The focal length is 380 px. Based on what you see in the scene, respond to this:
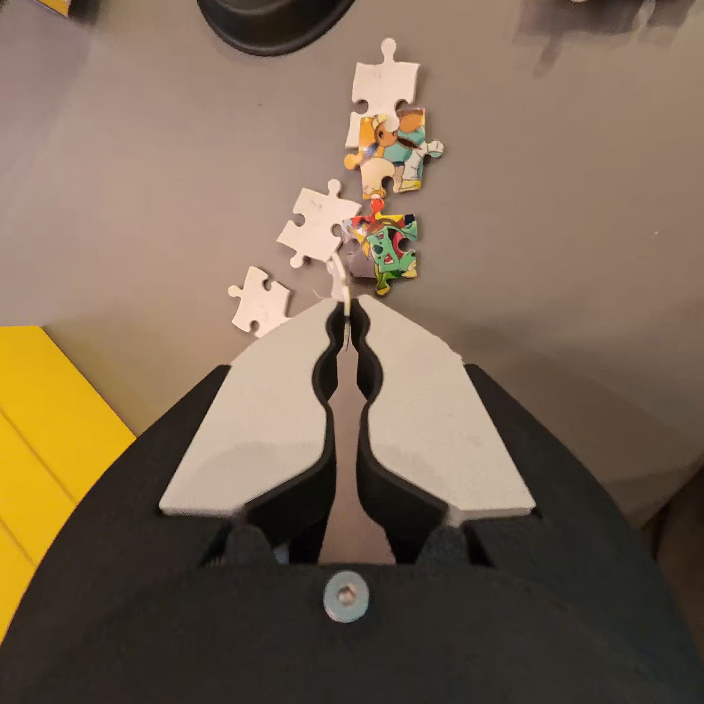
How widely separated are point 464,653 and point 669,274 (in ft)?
0.438

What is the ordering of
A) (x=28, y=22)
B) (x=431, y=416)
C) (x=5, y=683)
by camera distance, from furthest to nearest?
(x=28, y=22) → (x=431, y=416) → (x=5, y=683)

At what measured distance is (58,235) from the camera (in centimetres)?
22.5

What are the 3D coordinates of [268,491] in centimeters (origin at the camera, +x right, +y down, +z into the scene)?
(-1.4, 2.4, 6.7)

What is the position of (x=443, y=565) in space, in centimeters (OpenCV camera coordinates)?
(1.3, 2.9, 5.4)

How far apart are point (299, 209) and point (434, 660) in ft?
0.510

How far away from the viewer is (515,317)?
0.469 ft

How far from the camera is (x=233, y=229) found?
180 mm

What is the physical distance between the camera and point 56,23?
0.194 meters

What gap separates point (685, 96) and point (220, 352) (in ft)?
0.673

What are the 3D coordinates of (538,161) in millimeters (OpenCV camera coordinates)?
(65, -67, 130)

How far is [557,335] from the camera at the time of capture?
139mm

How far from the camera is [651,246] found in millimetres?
123

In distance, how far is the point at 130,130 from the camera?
191mm

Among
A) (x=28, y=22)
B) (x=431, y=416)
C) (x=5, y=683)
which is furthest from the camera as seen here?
(x=28, y=22)

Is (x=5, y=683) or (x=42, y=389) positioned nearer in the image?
(x=5, y=683)

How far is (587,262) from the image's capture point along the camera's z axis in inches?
5.15

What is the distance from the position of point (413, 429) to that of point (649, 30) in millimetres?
143

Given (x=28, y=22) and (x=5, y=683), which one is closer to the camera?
(x=5, y=683)

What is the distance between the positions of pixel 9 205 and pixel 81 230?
68 mm

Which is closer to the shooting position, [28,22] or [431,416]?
[431,416]

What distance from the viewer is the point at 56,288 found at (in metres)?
0.234

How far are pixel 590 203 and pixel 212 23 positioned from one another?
0.567 feet
